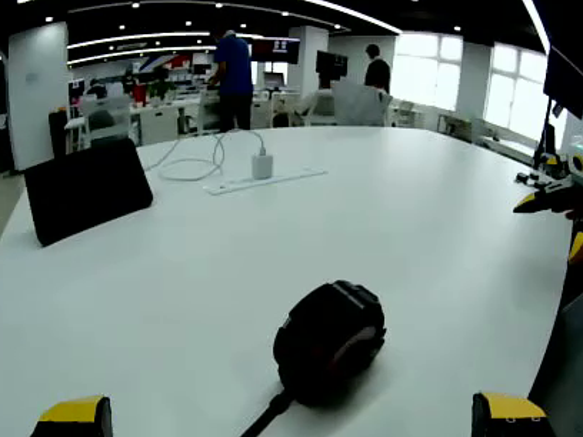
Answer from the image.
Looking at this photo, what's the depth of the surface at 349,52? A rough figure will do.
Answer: around 6.64 m
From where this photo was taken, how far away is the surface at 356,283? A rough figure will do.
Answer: around 0.35 m
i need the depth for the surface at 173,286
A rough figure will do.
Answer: around 0.33 m
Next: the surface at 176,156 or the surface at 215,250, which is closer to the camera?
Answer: the surface at 215,250
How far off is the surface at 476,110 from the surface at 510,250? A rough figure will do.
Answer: around 5.53 m
